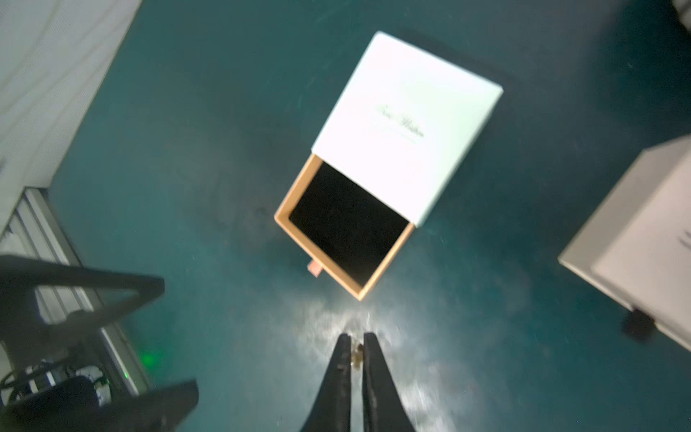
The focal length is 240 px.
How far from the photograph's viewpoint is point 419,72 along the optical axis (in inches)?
6.31

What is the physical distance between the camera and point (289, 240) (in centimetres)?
22.7

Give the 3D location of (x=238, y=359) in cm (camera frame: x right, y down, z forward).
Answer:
(-10.6, 13.3, 23.6)

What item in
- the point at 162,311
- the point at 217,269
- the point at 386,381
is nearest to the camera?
the point at 386,381

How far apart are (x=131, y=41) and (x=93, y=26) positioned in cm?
4.0

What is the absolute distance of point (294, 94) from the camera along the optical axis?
0.23m

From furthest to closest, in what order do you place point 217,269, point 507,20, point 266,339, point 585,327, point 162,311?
point 162,311 > point 217,269 > point 266,339 > point 507,20 > point 585,327

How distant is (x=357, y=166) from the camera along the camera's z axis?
16.9 centimetres

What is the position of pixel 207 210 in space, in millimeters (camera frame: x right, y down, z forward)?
(-150, -3, 261)

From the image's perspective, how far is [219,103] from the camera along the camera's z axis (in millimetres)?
266

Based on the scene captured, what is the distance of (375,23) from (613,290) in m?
0.25

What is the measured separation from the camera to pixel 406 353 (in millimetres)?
187

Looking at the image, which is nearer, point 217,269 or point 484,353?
point 484,353

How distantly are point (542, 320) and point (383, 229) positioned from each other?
11.9cm

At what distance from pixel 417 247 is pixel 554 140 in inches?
4.53

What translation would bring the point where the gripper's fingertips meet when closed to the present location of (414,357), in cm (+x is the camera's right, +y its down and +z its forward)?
(4.7, 5.2, 9.1)

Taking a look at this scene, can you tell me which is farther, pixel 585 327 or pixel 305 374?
pixel 305 374

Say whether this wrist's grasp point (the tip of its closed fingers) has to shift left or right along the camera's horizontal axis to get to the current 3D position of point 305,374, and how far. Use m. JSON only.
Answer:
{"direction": "left", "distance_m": 0.041}

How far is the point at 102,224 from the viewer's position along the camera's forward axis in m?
0.32

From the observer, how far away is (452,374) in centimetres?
17.6

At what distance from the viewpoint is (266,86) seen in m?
0.25

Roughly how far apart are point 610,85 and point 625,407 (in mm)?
188

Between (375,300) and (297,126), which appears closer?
(375,300)

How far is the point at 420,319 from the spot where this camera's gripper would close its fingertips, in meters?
0.11

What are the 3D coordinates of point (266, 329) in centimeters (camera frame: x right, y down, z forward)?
(-7.5, 10.2, 22.8)

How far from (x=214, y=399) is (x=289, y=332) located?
4.35 inches

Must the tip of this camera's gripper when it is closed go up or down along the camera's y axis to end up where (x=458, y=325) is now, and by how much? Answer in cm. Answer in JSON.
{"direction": "down", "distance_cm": 2.5}
